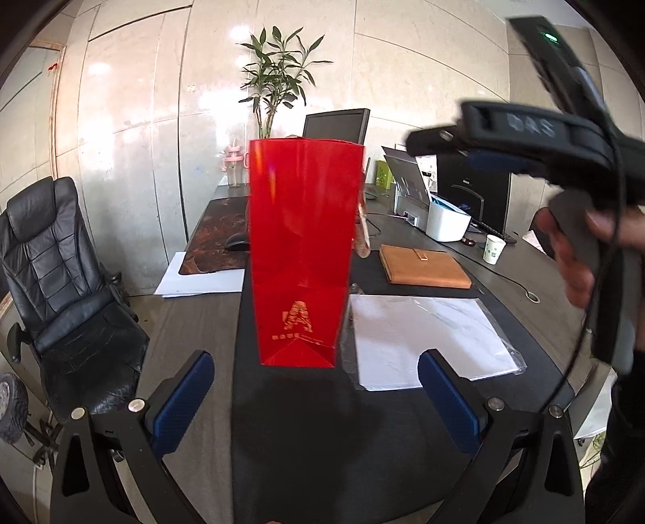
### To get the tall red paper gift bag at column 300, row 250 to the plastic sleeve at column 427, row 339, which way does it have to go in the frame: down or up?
down

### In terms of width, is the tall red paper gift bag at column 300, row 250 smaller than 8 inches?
yes

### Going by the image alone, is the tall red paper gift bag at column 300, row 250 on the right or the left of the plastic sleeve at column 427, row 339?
left

